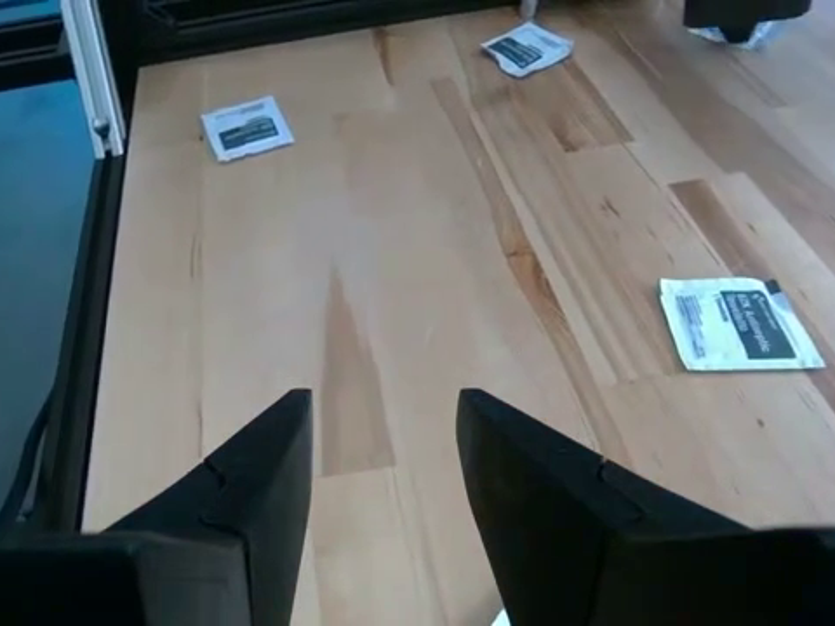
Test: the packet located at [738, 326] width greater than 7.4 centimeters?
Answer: No.
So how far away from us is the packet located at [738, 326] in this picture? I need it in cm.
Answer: ~25.4 centimeters.
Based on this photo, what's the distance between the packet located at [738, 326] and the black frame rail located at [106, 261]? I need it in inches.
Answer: ~12.6 inches.
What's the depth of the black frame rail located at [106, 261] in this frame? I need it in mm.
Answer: ~315 millimeters.
